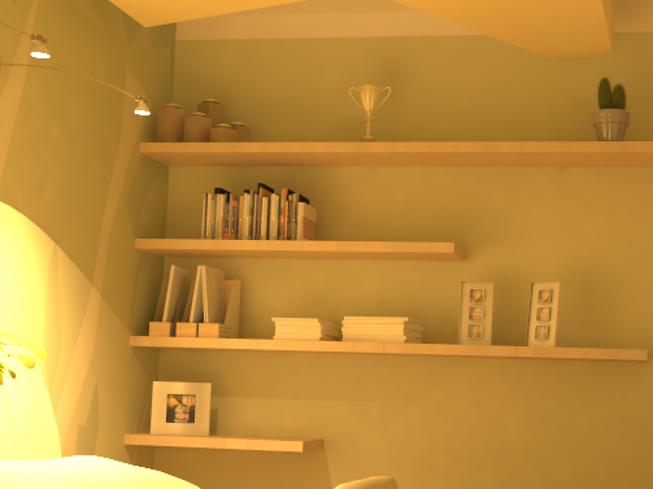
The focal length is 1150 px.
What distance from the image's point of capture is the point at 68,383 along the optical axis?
170 inches

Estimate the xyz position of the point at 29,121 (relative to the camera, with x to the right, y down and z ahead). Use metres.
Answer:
(-1.00, -0.41, 4.07)

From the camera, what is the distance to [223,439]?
183 inches

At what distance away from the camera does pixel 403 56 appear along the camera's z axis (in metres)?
4.96

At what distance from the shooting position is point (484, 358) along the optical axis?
4698 millimetres

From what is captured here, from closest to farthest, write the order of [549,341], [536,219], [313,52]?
[549,341] < [536,219] < [313,52]

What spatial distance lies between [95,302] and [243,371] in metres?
0.76

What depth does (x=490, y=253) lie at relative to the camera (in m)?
4.74

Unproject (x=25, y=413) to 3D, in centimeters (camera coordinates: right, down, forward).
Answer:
(-94, 54, 374)

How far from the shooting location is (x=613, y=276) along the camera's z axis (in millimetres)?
4595

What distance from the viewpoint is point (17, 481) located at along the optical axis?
304 cm

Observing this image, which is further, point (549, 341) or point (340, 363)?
point (340, 363)

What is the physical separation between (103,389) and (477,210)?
1.66 metres

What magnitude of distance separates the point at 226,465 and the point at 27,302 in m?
1.29

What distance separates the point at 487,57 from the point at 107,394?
2.08m

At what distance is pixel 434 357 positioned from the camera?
4753mm

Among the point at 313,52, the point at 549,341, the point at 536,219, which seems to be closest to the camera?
the point at 549,341

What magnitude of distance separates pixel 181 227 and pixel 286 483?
1202 millimetres

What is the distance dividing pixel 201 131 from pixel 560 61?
1.52m

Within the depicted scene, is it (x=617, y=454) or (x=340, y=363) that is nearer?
(x=617, y=454)

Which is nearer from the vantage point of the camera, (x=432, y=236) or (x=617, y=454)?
(x=617, y=454)

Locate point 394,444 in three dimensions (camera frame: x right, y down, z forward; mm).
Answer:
(279, 831, 4752)

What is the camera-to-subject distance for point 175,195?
203 inches
